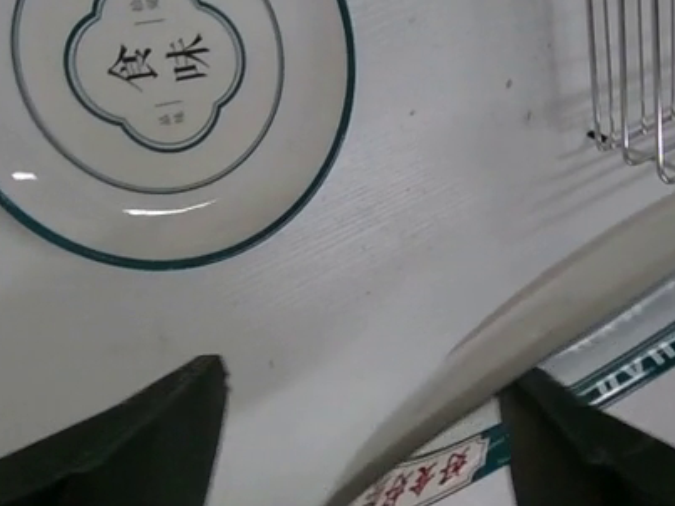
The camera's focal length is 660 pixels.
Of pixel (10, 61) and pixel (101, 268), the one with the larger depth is pixel (101, 268).
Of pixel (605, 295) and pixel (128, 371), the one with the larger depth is pixel (128, 371).
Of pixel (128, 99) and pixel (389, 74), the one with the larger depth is pixel (389, 74).
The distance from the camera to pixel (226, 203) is 32.8 cm.
